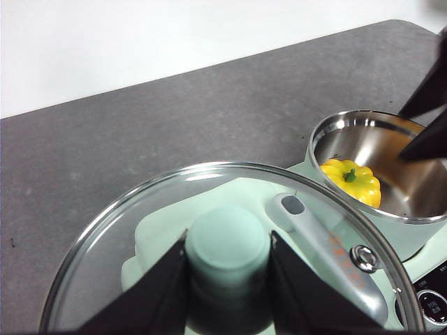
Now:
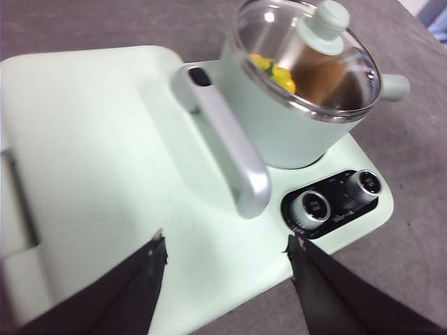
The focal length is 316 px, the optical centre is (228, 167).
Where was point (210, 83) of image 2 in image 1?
[304, 209]
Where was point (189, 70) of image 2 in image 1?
[282, 200]
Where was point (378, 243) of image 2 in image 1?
out of view
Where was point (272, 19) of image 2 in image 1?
[344, 125]
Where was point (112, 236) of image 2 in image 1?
out of view
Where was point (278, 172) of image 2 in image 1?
hidden
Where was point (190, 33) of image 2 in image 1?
[264, 138]
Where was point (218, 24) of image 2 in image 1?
[286, 122]
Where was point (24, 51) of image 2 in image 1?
hidden
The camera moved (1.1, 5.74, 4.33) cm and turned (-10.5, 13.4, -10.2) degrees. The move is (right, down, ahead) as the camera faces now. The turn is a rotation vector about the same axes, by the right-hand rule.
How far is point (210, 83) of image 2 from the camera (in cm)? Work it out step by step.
Match in image 1: (304, 209)
Lens distortion: small
Corrected for the turn = (304, 209) rotated by (10.5, -13.4, 10.2) degrees = (225, 156)
Parallax in y = 156 - 83 = 73 px
Pixels from centre = 156 - 167 = -11 px
Depth = (focal length * move down - pixels from centre * move ahead) / parallax = (316 * 5.74 - (-11) * 4.33) / 73 = (1813.84 - (-47.63)) / 73 = 1861.47 / 73 = 25.5 cm
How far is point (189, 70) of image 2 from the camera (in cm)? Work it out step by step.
Match in image 1: (282, 200)
Lens distortion: small
Corrected for the turn = (282, 200) rotated by (10.5, -13.4, 10.2) degrees = (206, 144)
Parallax in y = 144 - 70 = 74 px
Pixels from centre = 144 - 167 = -23 px
Depth = (focal length * move down - pixels from centre * move ahead) / parallax = (316 * 5.74 - (-23) * 4.33) / 74 = (1813.84 - (-99.59)) / 74 = 1913.43 / 74 = 25.9 cm
